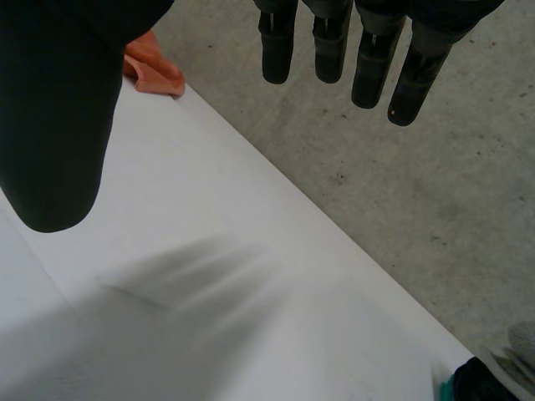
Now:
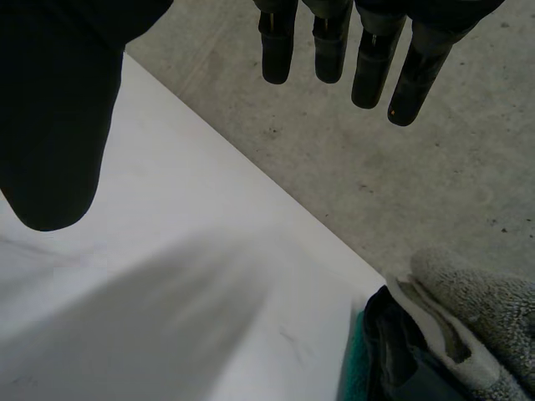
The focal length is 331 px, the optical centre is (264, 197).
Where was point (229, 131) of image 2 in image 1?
[295, 175]
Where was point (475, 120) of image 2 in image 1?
out of view
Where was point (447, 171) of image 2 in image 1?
[534, 228]
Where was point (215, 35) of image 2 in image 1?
[287, 83]
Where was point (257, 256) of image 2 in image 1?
[335, 312]
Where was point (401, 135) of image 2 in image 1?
[479, 187]
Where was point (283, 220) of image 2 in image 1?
[353, 271]
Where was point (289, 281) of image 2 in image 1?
[368, 341]
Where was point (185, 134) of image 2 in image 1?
[258, 179]
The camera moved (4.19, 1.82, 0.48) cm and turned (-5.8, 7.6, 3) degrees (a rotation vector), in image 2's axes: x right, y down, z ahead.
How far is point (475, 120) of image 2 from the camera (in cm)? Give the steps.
Same point in image 1: out of view, so can't triangulate
Estimated depth ≈ 55.6 cm
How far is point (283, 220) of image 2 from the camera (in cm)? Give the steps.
Same point in image 1: (353, 271)
Lens distortion: small
With the camera's turn undone = (353, 271) rotated by (5.8, -7.6, -3) degrees = (309, 232)
Shift in x = 309 - 283 = 26 px
Pixels from centre = 309 - 264 = 45 px
Depth = (focal length * move right - pixels from centre * move ahead) / shift = (331 * 4.19 - 45 * 0.48) / 26 = (1386.89 - 21.6) / 26 = 1365.29 / 26 = 52.5 cm
